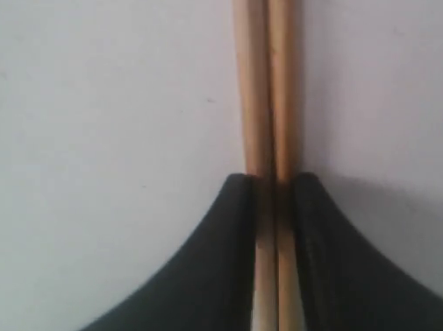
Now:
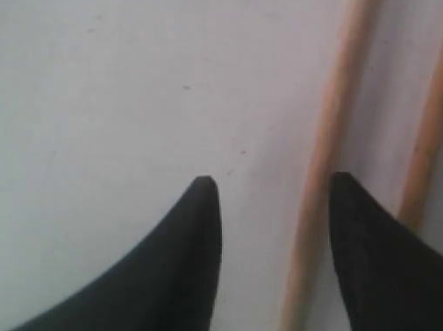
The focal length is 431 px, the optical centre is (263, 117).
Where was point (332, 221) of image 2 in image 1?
on the gripper
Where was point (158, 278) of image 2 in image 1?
on the gripper
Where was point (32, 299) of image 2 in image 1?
out of view
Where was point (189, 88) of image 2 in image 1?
out of view
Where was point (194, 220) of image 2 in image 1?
on the gripper
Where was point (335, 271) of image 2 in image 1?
on the gripper
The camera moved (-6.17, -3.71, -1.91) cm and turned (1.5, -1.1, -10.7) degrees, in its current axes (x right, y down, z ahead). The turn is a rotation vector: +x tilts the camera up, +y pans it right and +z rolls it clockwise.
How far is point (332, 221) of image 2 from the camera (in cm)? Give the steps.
Same point in image 1: it moves with the camera, so can't triangulate
Depth ≈ 9.9 cm
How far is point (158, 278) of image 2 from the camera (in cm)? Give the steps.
Same point in image 1: it moves with the camera, so can't triangulate
Depth ≈ 8.0 cm
